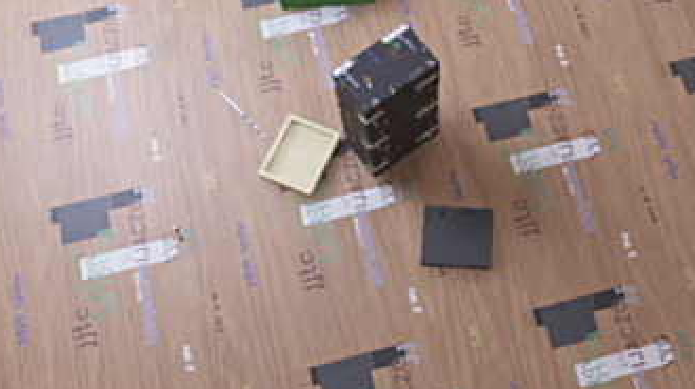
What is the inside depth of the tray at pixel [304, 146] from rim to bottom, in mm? About 8 millimetres.
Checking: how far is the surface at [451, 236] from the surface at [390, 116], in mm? About 145 millimetres.
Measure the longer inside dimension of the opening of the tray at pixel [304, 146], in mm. About 61 millimetres.
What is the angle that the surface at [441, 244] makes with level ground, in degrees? About 0°.
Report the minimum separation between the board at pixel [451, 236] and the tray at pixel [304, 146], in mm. About 106 millimetres.
